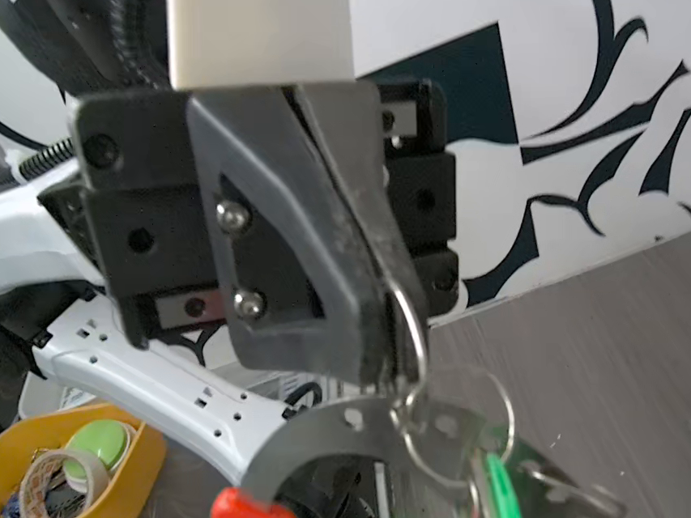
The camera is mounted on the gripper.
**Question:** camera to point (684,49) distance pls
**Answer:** approx. 0.607 m

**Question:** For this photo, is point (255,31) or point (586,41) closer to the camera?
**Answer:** point (255,31)

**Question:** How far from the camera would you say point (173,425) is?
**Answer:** approx. 0.445 m

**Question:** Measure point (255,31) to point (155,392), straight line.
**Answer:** approx. 0.349 m

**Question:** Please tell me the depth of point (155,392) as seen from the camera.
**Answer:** approx. 0.442 m

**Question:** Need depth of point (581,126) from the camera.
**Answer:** approx. 0.651 m

